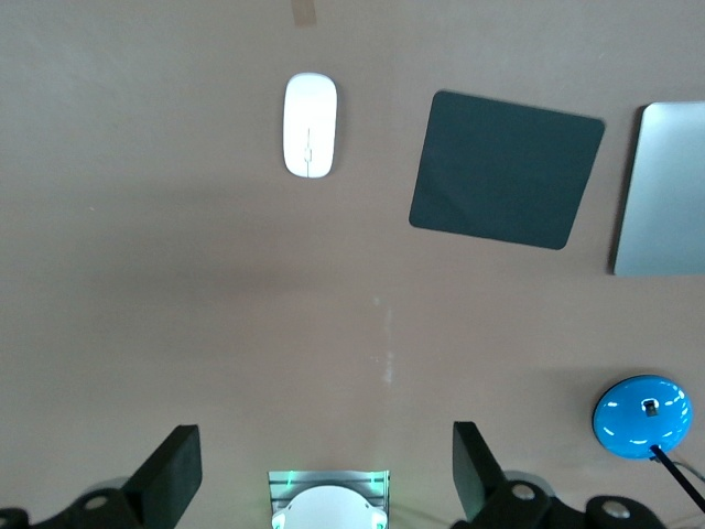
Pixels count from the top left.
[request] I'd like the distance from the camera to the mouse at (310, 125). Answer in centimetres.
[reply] 48.1 cm.
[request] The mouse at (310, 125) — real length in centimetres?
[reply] 11.4 cm.
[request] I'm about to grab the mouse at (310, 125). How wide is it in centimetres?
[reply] 5.8 cm.
